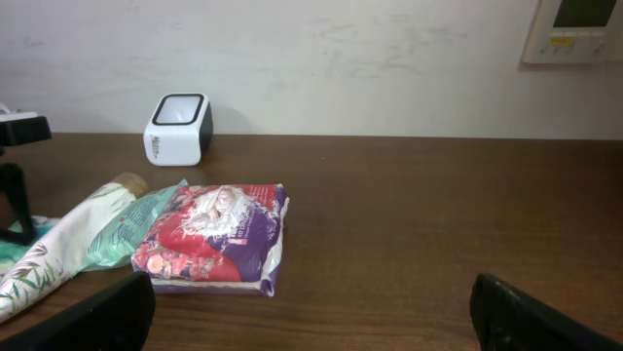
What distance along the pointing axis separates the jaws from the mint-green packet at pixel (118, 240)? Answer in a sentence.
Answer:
Only counting the approach direction, the mint-green packet at pixel (118, 240) is forward of the fingertip plane by 17.3 cm.
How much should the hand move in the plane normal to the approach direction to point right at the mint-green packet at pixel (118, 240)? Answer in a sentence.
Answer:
To center the mint-green packet at pixel (118, 240) on the tool axis, the gripper moves 18.3 cm to the left and 11.1 cm down.
